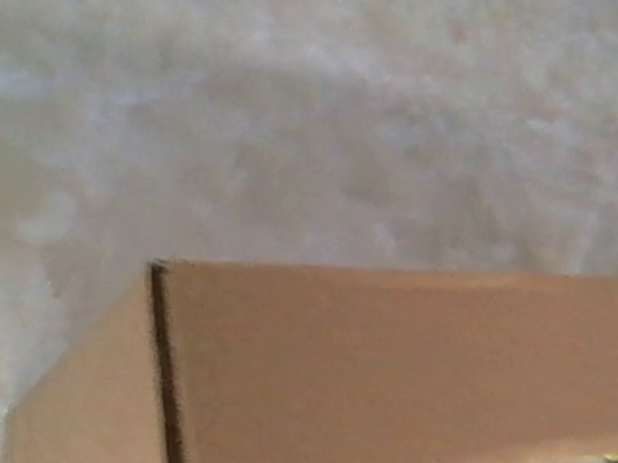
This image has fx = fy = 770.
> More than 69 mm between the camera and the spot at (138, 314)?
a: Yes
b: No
a: Yes
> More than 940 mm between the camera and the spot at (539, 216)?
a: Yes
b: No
b: No
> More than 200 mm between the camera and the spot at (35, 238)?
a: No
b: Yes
b: Yes
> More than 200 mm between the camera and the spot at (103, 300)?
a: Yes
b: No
a: Yes
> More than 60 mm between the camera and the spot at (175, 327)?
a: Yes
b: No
a: Yes
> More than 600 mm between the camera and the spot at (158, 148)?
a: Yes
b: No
b: No
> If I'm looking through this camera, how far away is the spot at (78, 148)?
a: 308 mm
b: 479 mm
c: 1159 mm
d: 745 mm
a: 308 mm
